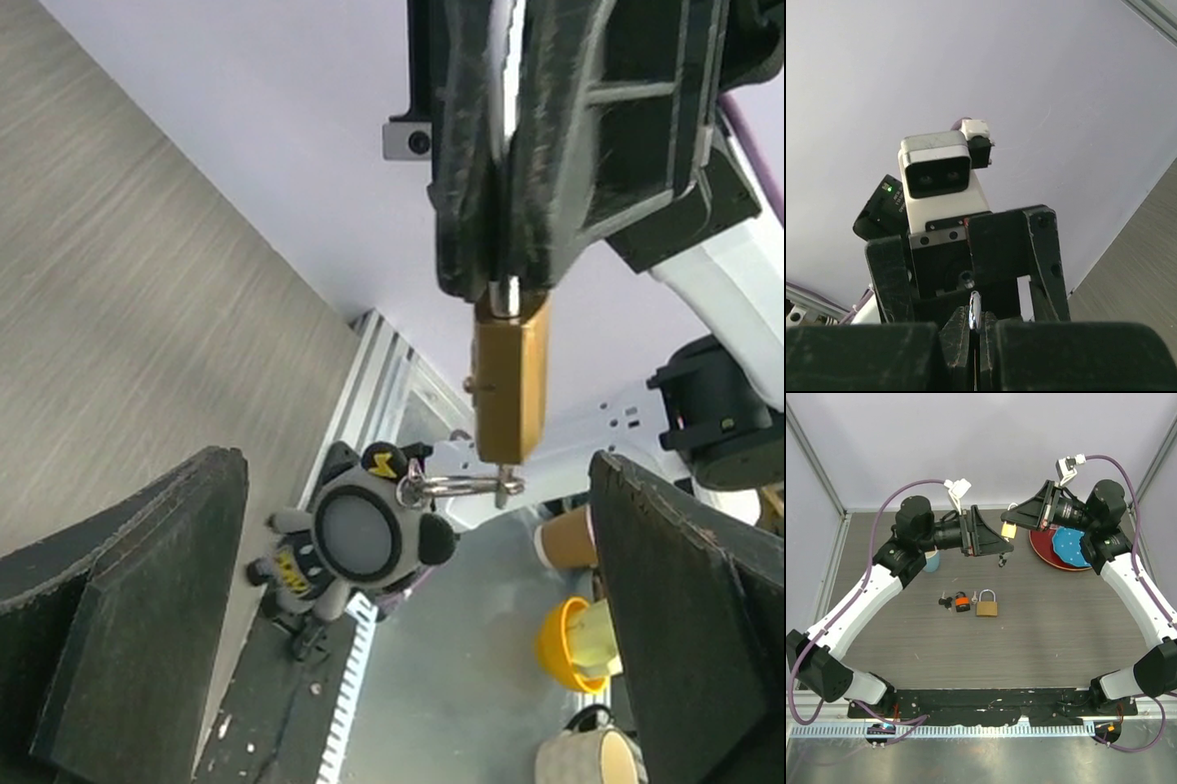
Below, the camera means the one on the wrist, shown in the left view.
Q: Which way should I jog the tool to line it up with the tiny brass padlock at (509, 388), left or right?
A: Right
